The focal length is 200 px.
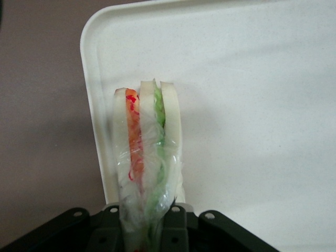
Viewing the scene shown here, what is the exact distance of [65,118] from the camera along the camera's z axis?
0.675 feet

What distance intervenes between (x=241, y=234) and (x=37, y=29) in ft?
0.77

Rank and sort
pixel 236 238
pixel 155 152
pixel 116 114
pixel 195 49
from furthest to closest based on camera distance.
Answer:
pixel 195 49 > pixel 116 114 > pixel 155 152 > pixel 236 238

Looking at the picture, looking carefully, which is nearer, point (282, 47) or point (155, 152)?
point (155, 152)

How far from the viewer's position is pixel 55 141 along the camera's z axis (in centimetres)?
21.1

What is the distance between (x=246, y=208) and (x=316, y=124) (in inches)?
4.18

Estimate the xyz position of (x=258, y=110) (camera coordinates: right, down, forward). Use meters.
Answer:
(0.083, -0.017, 0.189)

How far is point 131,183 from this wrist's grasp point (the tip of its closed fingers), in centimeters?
4.2

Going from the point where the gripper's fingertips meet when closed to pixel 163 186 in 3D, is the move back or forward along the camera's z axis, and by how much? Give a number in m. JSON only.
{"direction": "back", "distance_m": 0.038}

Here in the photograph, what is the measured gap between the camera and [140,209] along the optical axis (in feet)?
0.39

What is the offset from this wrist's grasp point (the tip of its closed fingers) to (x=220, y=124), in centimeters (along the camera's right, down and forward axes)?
(6.1, -5.7, 3.0)

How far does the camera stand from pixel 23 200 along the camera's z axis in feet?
0.74

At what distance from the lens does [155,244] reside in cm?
10.8

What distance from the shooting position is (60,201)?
0.734 ft

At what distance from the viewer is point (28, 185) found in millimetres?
222

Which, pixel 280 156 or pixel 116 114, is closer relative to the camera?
pixel 116 114

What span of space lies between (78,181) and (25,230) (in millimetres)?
92

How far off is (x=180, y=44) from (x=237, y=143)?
0.11m

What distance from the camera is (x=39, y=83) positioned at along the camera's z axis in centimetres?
20.1

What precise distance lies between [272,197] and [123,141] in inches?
6.33

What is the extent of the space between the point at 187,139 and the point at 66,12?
164mm

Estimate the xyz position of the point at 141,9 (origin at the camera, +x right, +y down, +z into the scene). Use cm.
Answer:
(-2.4, -10.4, 17.6)

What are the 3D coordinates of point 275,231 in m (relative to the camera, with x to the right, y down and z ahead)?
(0.111, 0.107, 0.211)

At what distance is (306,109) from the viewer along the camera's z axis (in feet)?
0.61

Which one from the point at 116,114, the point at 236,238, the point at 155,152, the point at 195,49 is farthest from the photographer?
the point at 195,49

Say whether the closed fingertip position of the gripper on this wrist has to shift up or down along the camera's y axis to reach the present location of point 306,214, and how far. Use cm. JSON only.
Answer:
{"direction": "down", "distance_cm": 3.5}

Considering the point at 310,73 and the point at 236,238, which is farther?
the point at 310,73
